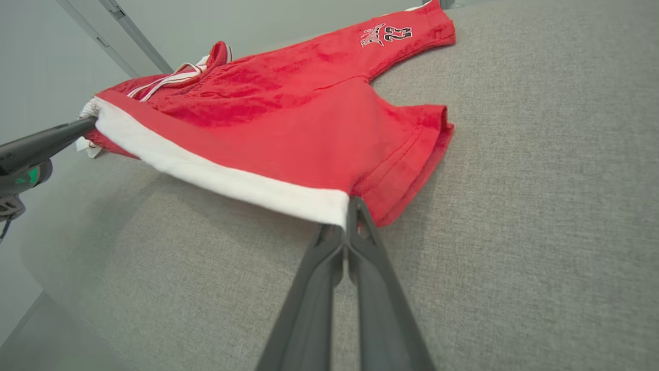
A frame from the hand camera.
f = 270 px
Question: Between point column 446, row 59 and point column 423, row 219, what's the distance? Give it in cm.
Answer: 16.0 centimeters.

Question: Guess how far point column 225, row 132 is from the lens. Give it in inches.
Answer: 10.7 inches.

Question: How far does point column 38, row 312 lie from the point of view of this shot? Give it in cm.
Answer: 77.7 centimeters.

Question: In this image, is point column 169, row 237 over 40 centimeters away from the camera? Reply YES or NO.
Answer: NO.

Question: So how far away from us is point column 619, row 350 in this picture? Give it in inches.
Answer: 3.8 inches.

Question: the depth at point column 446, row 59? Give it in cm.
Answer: 23.4 centimeters.

